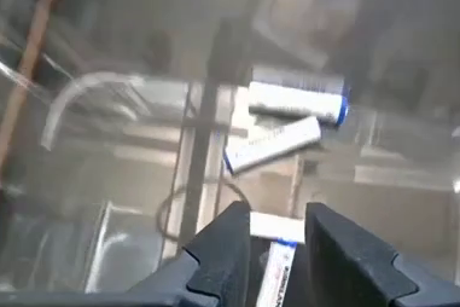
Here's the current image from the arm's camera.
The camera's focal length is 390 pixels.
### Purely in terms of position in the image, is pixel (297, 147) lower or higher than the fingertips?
Higher.

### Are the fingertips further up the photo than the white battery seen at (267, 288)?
Yes.

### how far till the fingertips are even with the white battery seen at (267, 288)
4.0 centimeters.

